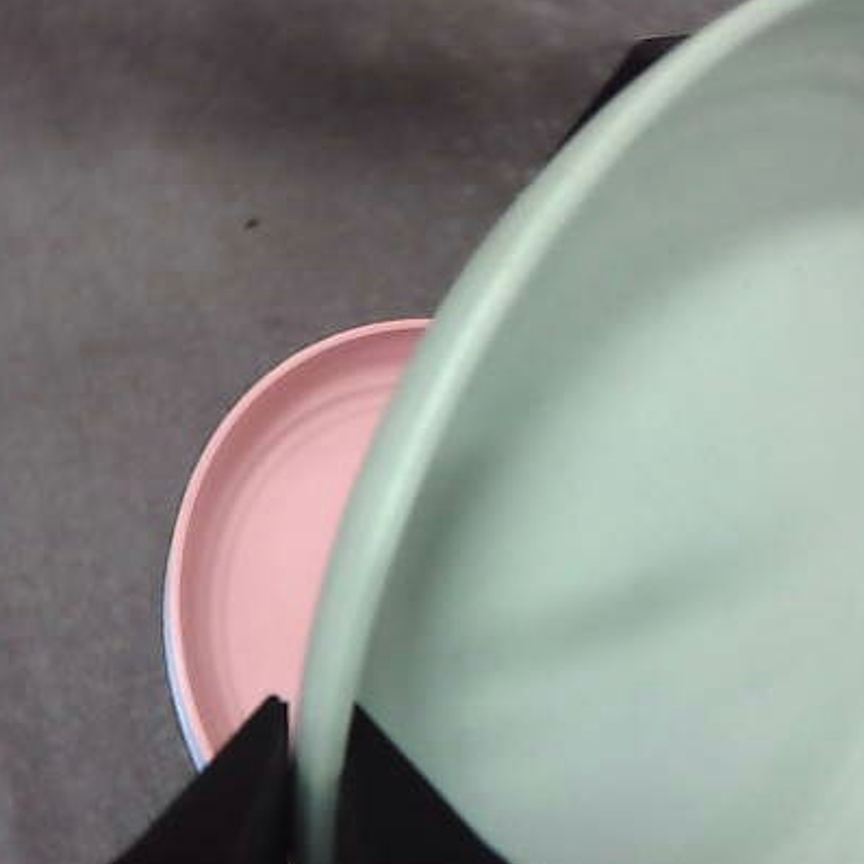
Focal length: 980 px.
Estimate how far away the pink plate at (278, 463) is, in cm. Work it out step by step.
Physical size ~ 13.2 cm
Edge pixels: (189, 748), (329, 337)
Size in the image = sqrt((329 - 189)**2 + (748 - 337)**2) = 434 px
Distance from the camera = focal length * physical size / size in the image = 980 * 13.2 / 434 = 29.8 cm
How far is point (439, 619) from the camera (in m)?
0.126
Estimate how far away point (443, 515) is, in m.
0.121
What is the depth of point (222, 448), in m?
0.291
